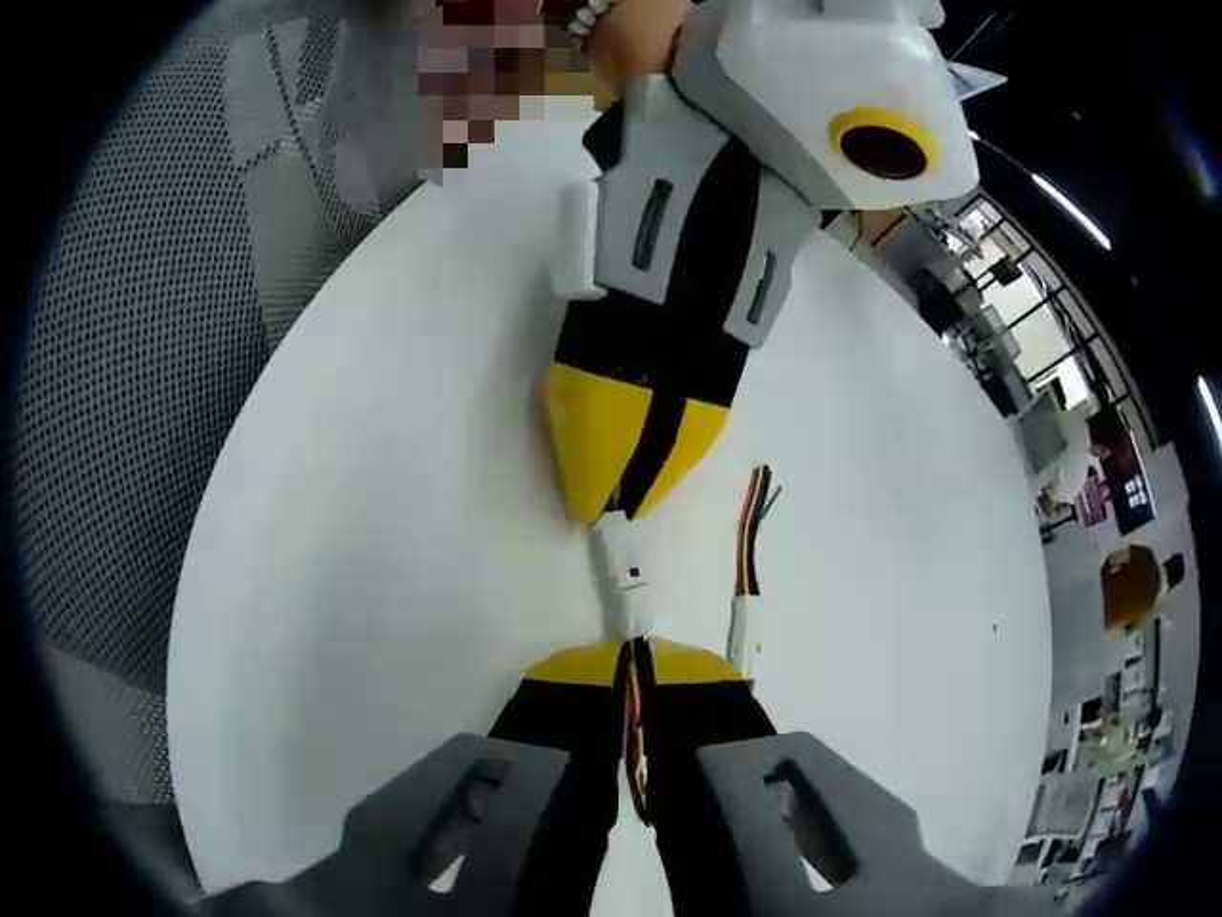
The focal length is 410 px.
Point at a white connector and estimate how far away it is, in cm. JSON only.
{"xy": [617, 549], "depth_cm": 14.3}
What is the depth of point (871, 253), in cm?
319.0
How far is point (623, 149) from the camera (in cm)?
7.4
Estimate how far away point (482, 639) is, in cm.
11.5
